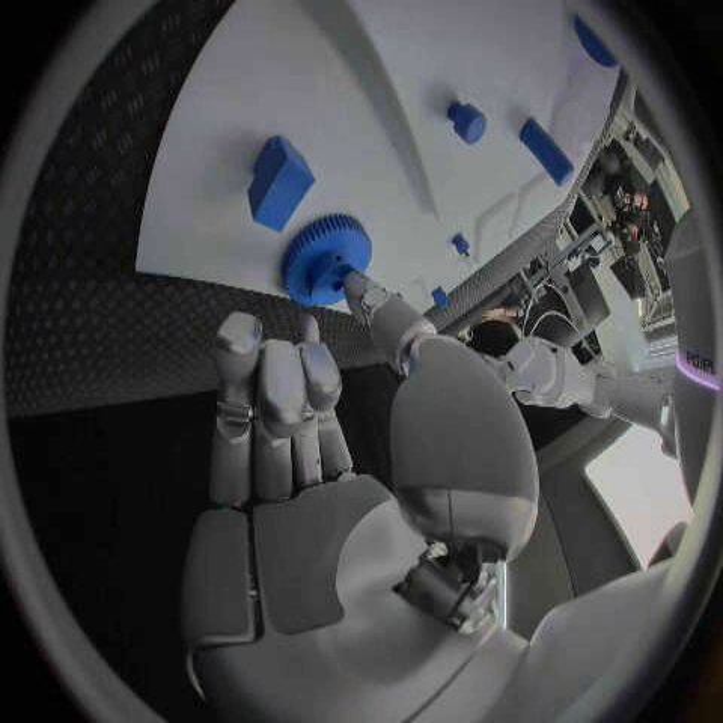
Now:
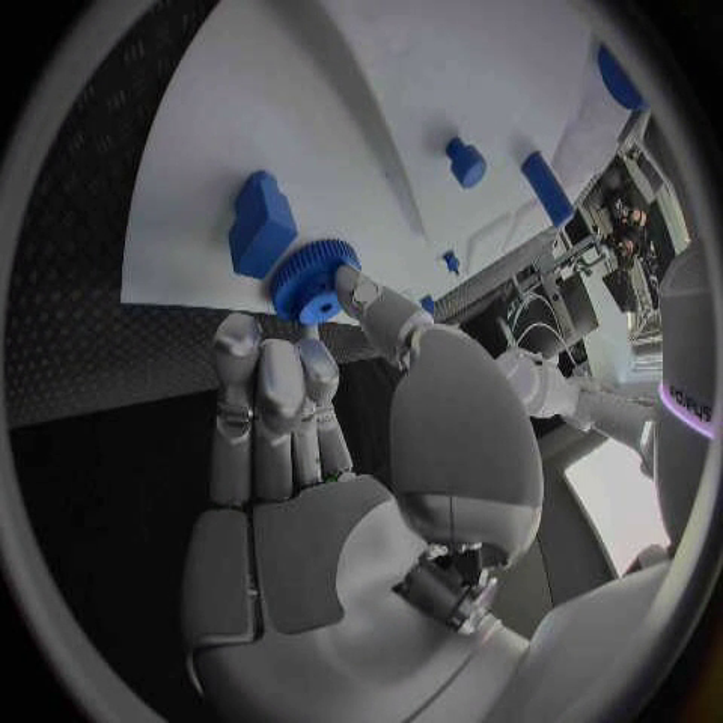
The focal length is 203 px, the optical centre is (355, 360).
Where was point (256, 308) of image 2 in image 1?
[267, 289]
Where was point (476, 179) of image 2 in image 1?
[478, 135]
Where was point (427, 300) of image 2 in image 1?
[438, 293]
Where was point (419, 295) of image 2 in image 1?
[431, 287]
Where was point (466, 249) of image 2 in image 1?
[474, 231]
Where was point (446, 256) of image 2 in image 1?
[455, 240]
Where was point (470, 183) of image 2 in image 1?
[473, 138]
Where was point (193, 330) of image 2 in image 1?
[206, 317]
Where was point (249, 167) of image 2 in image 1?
[266, 133]
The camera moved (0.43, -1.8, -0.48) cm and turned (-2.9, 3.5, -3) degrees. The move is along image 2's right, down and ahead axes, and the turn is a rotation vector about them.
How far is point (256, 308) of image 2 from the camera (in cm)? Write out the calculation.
In image 1: (267, 289)
Lens distortion: too large to triangulate
Estimated depth: about 12.6 cm
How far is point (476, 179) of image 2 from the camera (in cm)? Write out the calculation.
In image 1: (478, 135)
Lens distortion: too large to triangulate
Estimated depth: about 6.1 cm
